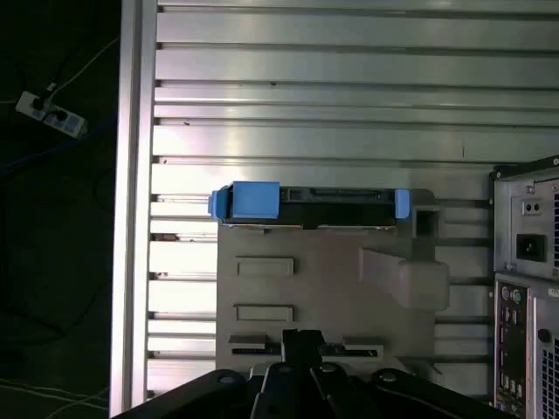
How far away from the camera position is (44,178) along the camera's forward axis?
3.841 ft

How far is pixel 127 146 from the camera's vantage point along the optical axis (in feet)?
1.163

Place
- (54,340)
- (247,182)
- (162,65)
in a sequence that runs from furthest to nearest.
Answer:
(54,340)
(162,65)
(247,182)

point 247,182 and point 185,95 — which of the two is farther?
point 185,95

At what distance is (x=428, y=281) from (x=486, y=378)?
0.226m

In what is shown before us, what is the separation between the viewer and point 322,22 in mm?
360

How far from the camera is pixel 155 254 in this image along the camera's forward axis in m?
0.352

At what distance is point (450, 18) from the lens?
360 millimetres

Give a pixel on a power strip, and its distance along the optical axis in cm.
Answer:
(52,117), 114.8 cm

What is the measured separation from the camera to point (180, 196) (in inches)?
14.02

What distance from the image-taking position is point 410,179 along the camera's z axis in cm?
35.5

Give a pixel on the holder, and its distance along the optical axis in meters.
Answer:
[324, 279], 0.342 meters

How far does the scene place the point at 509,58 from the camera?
1.177 feet

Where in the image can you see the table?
(349, 86)

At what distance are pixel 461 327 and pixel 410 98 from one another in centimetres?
24.2

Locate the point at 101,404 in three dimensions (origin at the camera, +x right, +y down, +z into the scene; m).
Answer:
(-0.600, 0.653, 1.170)

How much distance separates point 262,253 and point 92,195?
1.038m

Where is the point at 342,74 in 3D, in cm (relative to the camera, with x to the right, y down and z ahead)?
(6.8, -14.4, 35.8)

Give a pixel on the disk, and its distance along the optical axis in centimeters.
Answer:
(331, 196), 19.9 centimeters

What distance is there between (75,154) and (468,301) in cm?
124.3

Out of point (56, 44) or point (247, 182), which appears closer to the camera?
point (247, 182)
